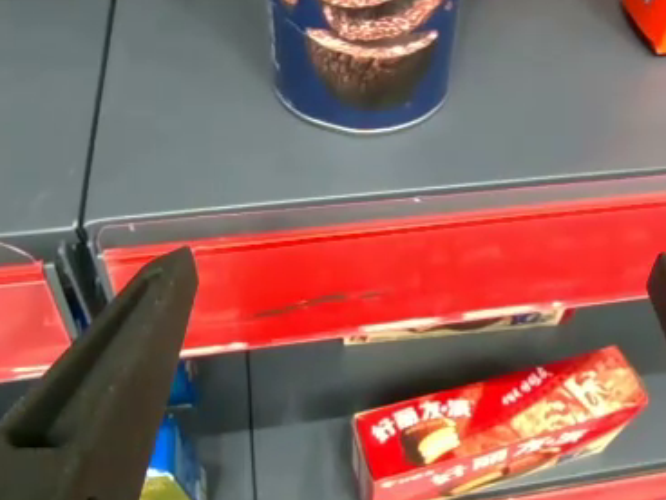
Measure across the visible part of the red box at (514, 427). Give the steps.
Actual span ≈ 23.8 cm
Endpoints: (364, 467), (646, 392)
Span in the image = √((646 − 364)² + (467 − 392)²) = 292 px
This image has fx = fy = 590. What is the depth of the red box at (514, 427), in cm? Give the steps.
Distance from the camera = focal length × actual span / span in the image = 590 × 23.8 / 292 = 48.1 cm
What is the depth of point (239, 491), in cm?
52.6
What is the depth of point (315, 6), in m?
0.180
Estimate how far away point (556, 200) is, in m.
0.208
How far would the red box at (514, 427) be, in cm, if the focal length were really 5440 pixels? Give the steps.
Distance from the camera = focal length × actual span / span in the image = 5440 × 23.8 / 292 = 443.4 cm
